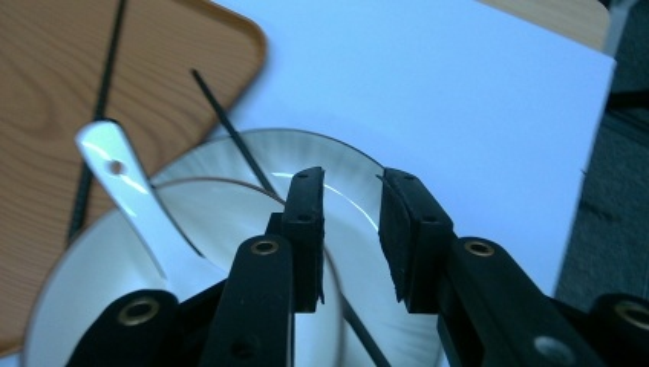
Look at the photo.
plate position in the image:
(335, 152)
